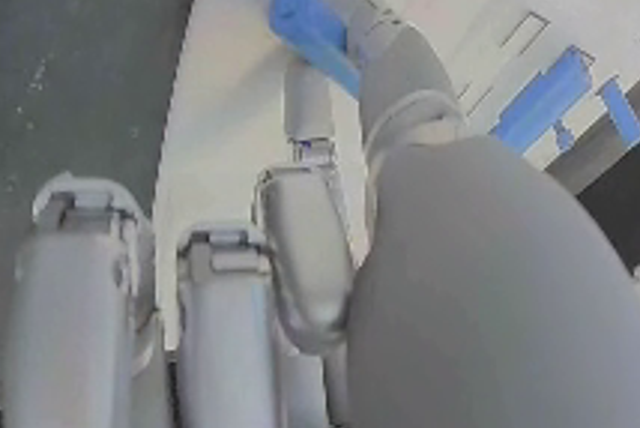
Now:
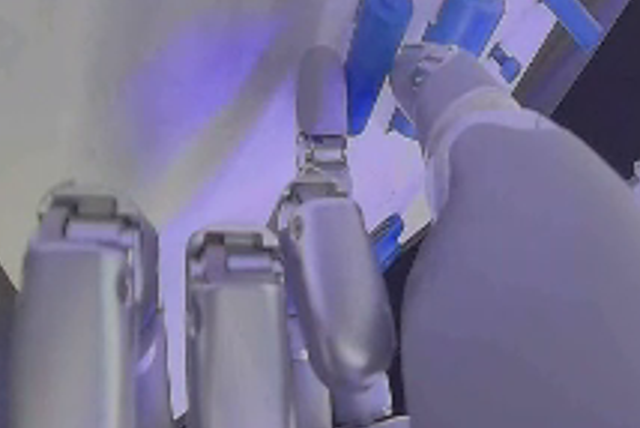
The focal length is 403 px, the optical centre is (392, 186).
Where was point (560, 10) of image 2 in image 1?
[612, 105]
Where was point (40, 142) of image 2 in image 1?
[280, 13]
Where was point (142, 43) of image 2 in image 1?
out of view
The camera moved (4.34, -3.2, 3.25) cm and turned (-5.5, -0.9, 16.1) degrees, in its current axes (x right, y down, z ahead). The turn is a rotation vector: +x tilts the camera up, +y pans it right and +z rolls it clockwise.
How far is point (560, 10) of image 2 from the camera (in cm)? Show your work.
In image 1: (612, 105)
Lens distortion: too large to triangulate
Depth: about 22.9 cm
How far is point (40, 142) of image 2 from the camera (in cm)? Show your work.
In image 1: (280, 13)
Lens distortion: too large to triangulate
Depth: about 7.6 cm
